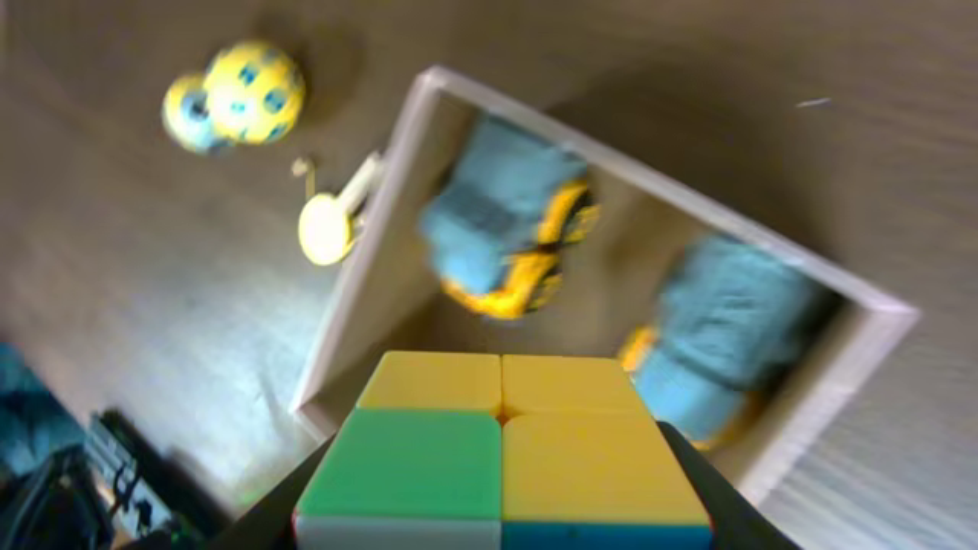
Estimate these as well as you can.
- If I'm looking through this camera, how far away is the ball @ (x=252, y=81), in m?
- about 0.337 meters
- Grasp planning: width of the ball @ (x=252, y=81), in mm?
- about 65 millimeters
